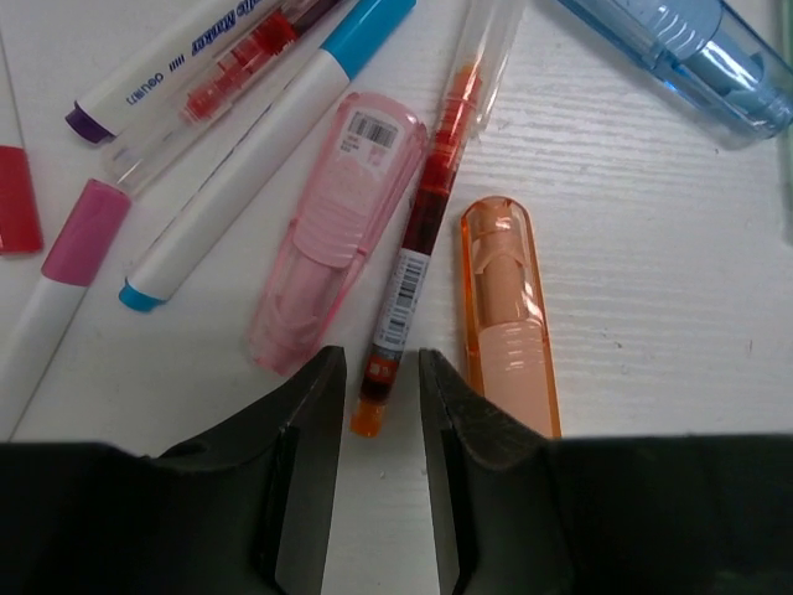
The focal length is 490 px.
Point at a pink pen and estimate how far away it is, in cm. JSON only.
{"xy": [373, 149], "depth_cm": 14.2}
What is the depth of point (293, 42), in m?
0.140
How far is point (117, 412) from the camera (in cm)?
15.0
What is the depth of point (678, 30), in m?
0.132
